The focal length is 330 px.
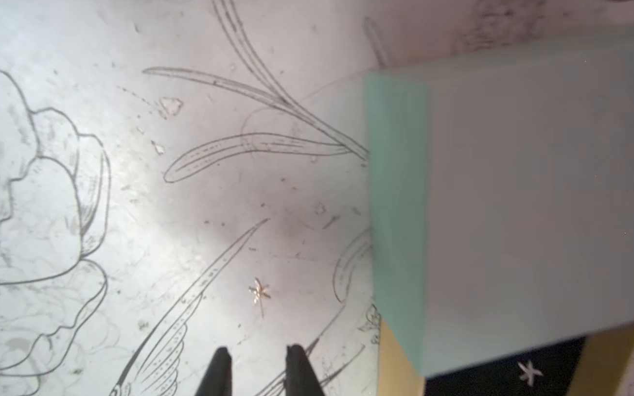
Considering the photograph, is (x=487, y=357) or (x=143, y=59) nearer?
(x=143, y=59)

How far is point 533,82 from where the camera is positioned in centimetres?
9.2

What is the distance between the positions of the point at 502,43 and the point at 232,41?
0.312ft

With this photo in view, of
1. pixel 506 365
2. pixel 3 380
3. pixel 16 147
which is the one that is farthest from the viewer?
pixel 506 365

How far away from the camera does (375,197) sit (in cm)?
12.9

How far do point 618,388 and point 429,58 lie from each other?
0.491ft

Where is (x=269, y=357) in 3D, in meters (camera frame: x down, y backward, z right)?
(0.067, -0.149, -0.023)

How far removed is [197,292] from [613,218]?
14.0 cm

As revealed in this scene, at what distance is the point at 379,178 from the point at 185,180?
0.225ft

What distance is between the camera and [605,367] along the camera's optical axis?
0.535ft

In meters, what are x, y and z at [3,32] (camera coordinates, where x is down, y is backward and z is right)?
(-0.044, -0.077, -0.090)

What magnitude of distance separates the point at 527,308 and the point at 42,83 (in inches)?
6.62

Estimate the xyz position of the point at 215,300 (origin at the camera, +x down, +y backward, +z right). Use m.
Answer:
(0.039, -0.130, -0.042)

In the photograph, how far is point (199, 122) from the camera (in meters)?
0.103

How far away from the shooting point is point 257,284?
0.133 m

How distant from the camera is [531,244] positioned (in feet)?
0.369

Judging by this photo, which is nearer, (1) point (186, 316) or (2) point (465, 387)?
(1) point (186, 316)

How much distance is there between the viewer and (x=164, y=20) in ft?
0.294

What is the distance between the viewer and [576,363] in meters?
0.170

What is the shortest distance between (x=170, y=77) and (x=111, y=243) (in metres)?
0.060

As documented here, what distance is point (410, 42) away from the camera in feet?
0.380

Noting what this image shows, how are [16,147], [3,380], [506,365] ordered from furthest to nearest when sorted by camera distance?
[506,365], [3,380], [16,147]

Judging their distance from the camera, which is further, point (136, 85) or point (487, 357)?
point (487, 357)
